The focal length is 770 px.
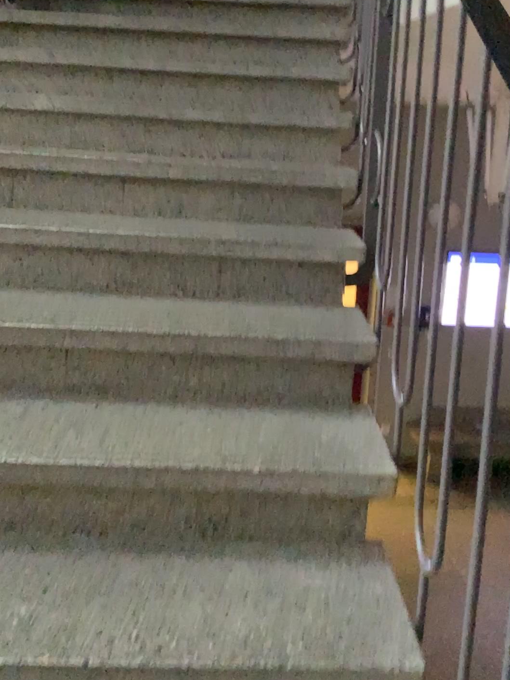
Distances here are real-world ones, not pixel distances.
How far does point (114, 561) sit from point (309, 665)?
397 mm

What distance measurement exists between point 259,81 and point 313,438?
156 cm

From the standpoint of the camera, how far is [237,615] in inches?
47.2

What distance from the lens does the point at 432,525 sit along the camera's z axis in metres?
1.16

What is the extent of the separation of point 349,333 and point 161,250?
1.62ft

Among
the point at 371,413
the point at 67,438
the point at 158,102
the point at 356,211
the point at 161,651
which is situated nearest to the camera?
the point at 161,651

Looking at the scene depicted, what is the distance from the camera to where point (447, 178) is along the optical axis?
1.13m

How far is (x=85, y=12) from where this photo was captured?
2955 millimetres

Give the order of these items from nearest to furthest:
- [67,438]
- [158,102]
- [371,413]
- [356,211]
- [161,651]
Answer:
1. [161,651]
2. [67,438]
3. [371,413]
4. [356,211]
5. [158,102]

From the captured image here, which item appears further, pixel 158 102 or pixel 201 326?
pixel 158 102

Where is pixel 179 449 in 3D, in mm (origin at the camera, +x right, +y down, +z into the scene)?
(-140, 203, 1451)

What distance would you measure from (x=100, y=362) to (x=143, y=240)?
1.18 feet

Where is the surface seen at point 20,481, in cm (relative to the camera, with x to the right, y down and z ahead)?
(-42, 25, 140)

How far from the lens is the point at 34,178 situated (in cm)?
220

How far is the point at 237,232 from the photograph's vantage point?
1.88 metres

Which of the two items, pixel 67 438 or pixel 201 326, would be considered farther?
pixel 201 326

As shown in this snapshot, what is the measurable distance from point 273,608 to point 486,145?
76cm

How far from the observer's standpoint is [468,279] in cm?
103

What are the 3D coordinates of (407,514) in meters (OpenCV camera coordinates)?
(0.28, 0.32, 1.42)

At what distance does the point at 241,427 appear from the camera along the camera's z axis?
1532 millimetres

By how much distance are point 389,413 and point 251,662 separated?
591mm

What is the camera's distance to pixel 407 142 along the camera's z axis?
1475mm

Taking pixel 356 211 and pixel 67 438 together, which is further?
pixel 356 211
